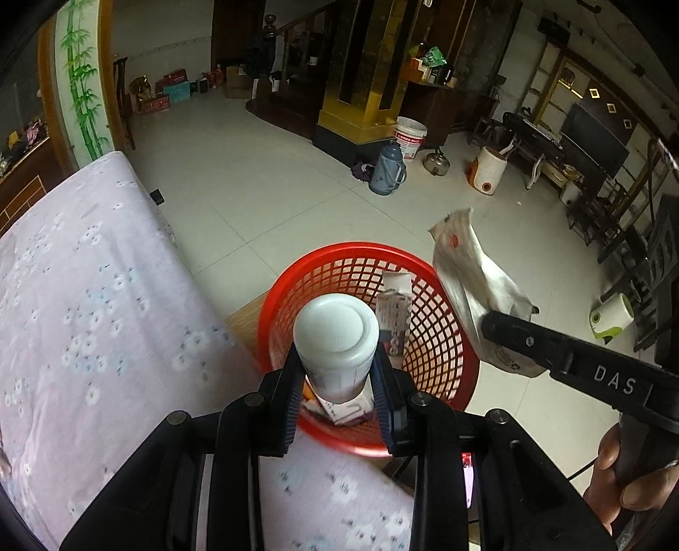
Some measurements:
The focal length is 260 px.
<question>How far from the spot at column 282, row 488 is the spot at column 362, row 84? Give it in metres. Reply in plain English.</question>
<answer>The vector from the spot at column 362, row 84 to the spot at column 282, row 488 has a length of 1.93 m.</answer>
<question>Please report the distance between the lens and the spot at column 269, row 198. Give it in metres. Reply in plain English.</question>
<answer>The spot at column 269, row 198 appears at a camera distance of 1.51 m.</answer>
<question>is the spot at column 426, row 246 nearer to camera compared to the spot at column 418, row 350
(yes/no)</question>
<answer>No</answer>
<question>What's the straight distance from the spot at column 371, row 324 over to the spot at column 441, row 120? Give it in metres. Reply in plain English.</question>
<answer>The spot at column 371, row 324 and the spot at column 441, row 120 sit about 2.71 m from each other.</answer>
